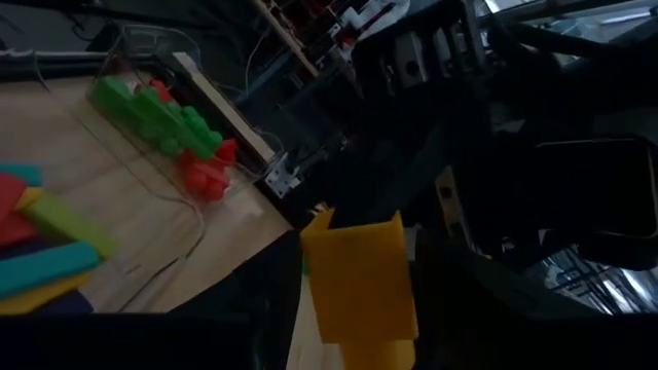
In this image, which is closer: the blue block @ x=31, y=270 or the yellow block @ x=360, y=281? The yellow block.
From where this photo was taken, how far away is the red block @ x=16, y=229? 10.4 inches.
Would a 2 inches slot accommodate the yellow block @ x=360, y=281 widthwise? Yes.
